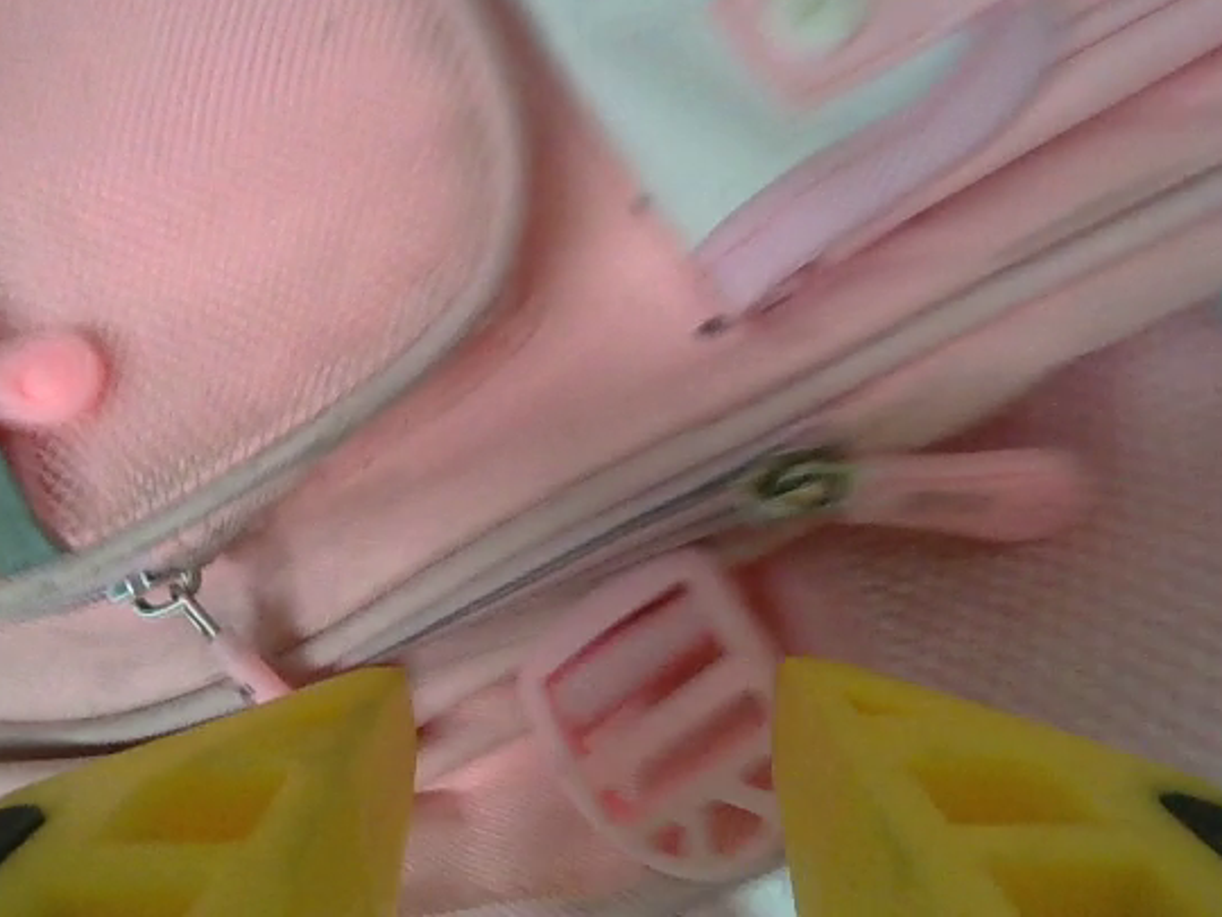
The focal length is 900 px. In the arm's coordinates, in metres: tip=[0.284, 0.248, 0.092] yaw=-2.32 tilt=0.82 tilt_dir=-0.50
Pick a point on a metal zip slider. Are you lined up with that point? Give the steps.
Metal zip slider: at (795, 483)
Going straight down, the gripper lands at: (609, 710)
Gap right in the image ≈ 0.023 m
Gap up in the image ≈ 0.025 m
Image right, in the arm's axes = (cos(yaw), sin(yaw)) = (cos(-2.32), sin(-2.32)) = (-0.681, -0.732)
Image up, in the arm's axes = (-sin(yaw), cos(yaw)) = (0.732, -0.681)
Move = gap right × image right + gap up × image up = 0.023 × (-0.681, -0.732) + 0.025 × (0.732, -0.681) = (0.003, -0.034) m
New position = tip + move = (0.284, 0.248) + (0.003, -0.034) = (0.287, 0.214) m
Length of the move = √(0.003² + (-0.034)²) = 0.034 m
Lined up (within 0.02 m)? 0.034 ≥ 0.02, so no
